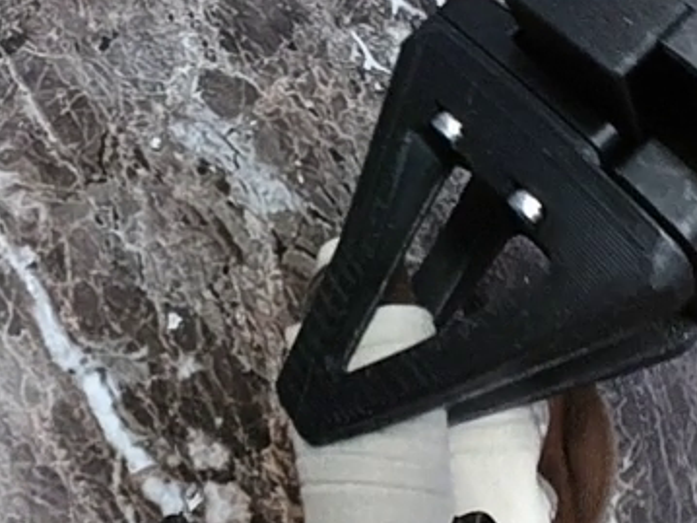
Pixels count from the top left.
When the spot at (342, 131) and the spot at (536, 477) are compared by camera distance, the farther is the spot at (342, 131).
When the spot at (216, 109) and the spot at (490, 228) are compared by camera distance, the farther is the spot at (216, 109).
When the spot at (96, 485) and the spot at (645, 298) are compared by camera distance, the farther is the spot at (96, 485).
